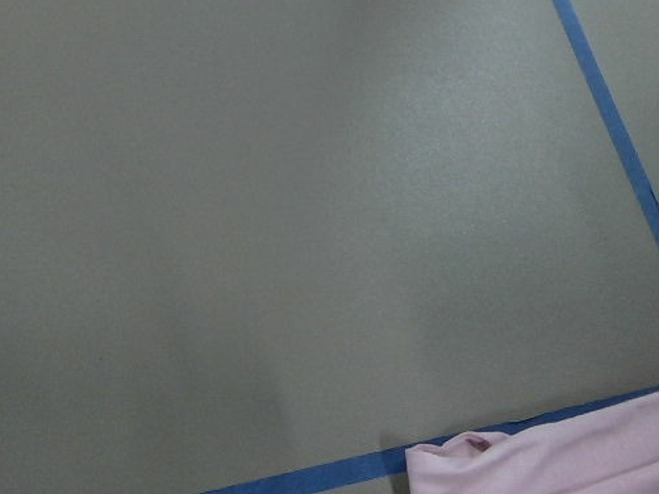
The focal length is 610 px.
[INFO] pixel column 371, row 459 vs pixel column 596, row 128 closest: pixel column 371, row 459
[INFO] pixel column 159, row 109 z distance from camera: 12 inches
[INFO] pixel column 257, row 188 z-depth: 11 inches
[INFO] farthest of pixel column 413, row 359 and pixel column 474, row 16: pixel column 474, row 16
